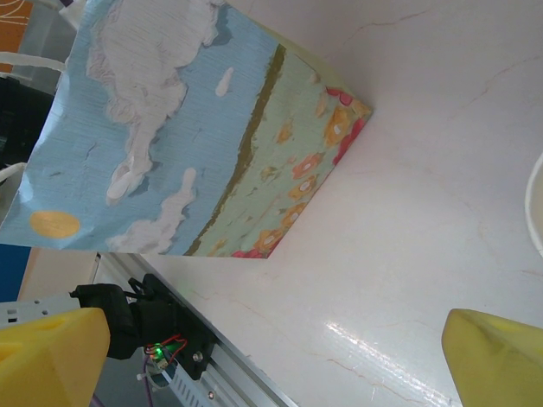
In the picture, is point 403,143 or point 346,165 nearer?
point 403,143

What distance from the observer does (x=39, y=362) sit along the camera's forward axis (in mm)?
69

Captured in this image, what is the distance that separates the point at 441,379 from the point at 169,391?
15.51 inches

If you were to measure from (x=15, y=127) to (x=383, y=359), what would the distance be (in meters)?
0.341

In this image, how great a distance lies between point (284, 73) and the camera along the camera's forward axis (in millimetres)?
253

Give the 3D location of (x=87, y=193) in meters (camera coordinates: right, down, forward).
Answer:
(-0.119, -0.006, 0.218)

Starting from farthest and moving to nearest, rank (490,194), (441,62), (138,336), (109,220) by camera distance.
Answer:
(138,336) > (441,62) > (490,194) > (109,220)

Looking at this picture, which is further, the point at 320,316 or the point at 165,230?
the point at 320,316

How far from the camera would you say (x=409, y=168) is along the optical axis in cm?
31.9

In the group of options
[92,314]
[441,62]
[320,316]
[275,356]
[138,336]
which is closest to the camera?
[92,314]

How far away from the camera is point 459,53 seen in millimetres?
304

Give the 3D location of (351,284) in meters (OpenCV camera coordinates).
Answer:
(0.080, 0.081, 0.339)

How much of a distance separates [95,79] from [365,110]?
0.252 meters

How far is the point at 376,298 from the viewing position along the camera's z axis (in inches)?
12.61

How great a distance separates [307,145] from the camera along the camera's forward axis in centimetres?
30.8

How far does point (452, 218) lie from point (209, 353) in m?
0.346

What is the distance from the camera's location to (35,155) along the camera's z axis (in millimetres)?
187

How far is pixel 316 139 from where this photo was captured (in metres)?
0.310

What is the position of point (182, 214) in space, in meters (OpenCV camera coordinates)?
(-0.072, 0.009, 0.274)

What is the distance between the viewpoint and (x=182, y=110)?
0.718 ft

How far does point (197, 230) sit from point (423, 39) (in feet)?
0.927

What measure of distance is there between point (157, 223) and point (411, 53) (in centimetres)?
28.9

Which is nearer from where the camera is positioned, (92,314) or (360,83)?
(92,314)
